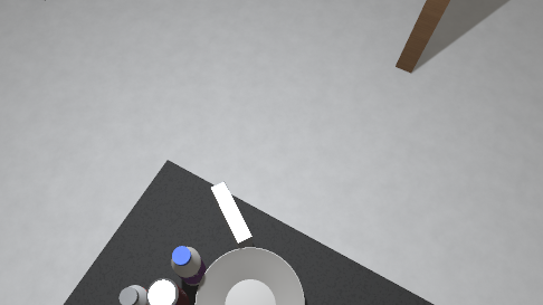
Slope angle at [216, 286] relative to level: 47 deg
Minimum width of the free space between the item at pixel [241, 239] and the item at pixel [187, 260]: 7.1 cm
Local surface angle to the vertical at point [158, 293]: 90 deg
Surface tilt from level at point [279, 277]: 48 deg
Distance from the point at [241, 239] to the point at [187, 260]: 12.8 cm
